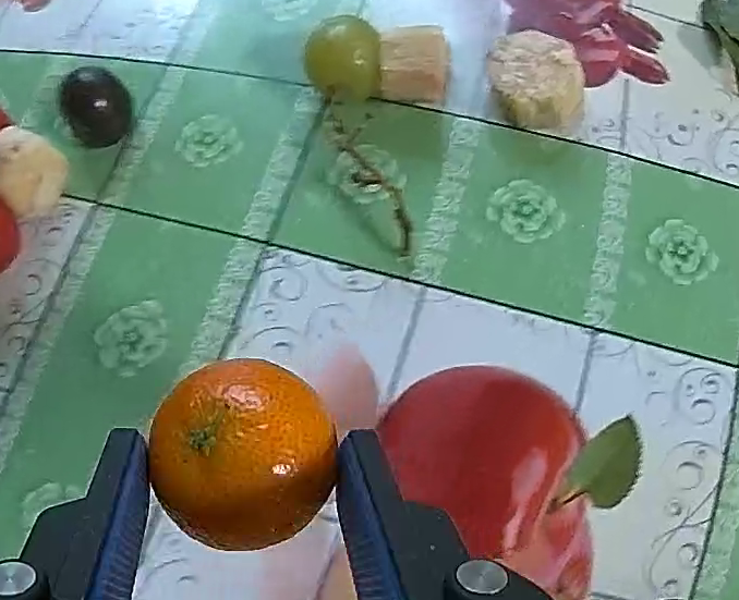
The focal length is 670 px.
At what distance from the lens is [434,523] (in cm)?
9.5

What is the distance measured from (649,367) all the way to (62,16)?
9.97 inches

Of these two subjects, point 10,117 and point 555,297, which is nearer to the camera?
point 555,297

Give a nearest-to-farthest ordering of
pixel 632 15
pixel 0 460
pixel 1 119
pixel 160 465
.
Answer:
pixel 160 465
pixel 0 460
pixel 1 119
pixel 632 15

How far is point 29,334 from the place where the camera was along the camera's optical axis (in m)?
0.190

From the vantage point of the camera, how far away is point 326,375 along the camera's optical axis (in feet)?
0.594

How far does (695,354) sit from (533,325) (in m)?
0.050

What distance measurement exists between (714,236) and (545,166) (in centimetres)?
5.8

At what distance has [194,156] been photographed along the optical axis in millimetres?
209

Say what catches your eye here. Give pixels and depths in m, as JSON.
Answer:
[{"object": "orange", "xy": [244, 455], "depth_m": 0.108}]

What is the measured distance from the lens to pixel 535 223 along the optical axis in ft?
0.636

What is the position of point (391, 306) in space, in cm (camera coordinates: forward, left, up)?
(18.7, -0.6, -0.2)

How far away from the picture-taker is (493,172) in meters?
0.200

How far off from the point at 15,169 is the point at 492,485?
16.7cm

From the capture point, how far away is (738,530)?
0.515 ft

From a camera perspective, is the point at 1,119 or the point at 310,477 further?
the point at 1,119

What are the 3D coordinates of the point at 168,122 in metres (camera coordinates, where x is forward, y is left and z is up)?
(0.215, 0.067, 0.061)

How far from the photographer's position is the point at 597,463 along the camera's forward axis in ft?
0.550
